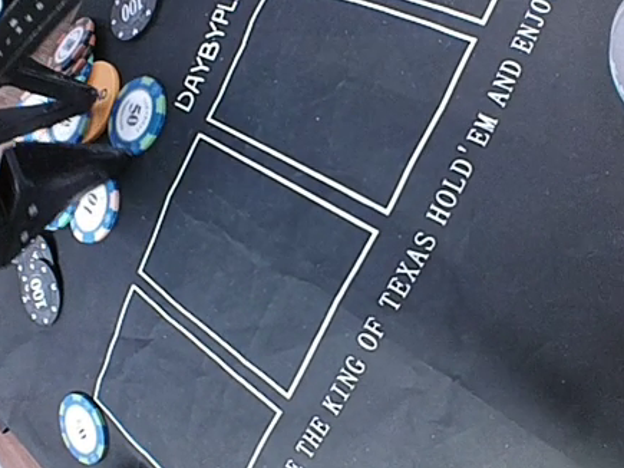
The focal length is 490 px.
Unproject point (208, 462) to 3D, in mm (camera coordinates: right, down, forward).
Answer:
(-46, 98, 191)

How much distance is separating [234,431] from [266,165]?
0.108 meters

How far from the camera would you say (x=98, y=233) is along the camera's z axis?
23.2 cm

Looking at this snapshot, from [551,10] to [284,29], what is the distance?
10.6cm

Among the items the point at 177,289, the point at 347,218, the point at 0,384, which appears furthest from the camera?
the point at 0,384

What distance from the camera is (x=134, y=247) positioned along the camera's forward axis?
221 mm

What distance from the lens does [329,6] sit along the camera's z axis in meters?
0.183

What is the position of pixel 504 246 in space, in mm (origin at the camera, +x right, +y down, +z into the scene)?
(60, 4, 145)

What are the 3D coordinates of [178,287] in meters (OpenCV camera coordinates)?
(-0.058, 0.023, 0.205)

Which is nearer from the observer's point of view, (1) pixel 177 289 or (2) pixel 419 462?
(2) pixel 419 462

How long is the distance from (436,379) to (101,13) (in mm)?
266

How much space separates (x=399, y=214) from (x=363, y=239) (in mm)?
15

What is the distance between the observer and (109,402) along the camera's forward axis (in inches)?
8.76

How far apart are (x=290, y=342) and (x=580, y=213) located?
110 millimetres

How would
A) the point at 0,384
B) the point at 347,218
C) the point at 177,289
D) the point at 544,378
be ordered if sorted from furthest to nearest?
1. the point at 0,384
2. the point at 177,289
3. the point at 347,218
4. the point at 544,378

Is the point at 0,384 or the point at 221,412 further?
the point at 0,384

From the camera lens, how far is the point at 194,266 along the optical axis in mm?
202

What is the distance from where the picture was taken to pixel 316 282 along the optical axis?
174 mm

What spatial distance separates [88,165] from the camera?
19.5 cm

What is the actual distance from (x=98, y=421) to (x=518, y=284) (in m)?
0.210

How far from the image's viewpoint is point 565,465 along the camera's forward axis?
0.415ft

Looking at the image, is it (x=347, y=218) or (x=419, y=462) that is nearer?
(x=419, y=462)

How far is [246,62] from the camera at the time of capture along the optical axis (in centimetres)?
19.9
